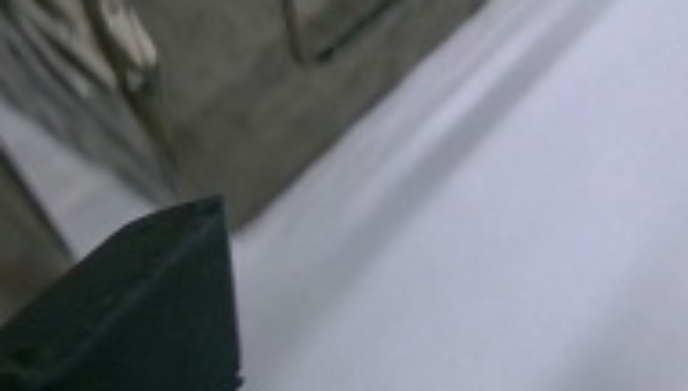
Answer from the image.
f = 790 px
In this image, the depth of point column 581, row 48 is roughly 0.220 metres.
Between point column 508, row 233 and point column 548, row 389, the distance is 0.040 metres.
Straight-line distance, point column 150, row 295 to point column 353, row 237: 0.113 metres.
